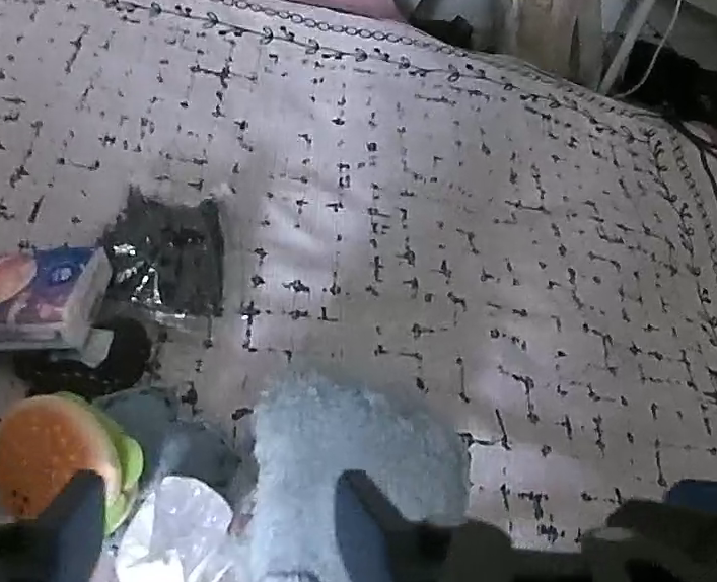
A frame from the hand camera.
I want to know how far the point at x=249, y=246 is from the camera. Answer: approx. 391 mm
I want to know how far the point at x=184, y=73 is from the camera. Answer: approx. 471 mm
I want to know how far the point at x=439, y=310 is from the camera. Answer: approx. 384 mm
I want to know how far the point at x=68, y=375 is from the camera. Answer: approx. 295 mm
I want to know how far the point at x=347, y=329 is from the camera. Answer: approx. 364 mm
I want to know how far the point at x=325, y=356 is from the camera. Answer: approx. 349 mm
